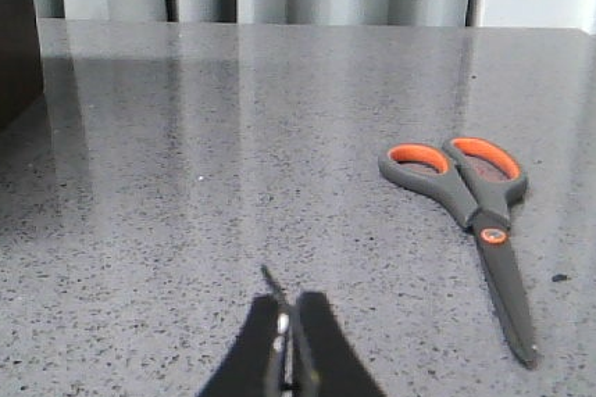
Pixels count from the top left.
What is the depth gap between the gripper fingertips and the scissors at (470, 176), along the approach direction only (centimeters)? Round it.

24 centimeters

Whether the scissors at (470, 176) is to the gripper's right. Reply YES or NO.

YES

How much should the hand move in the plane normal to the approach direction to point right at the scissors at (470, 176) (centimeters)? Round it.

right 10 centimeters, down 7 centimeters

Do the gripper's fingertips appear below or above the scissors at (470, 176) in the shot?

below

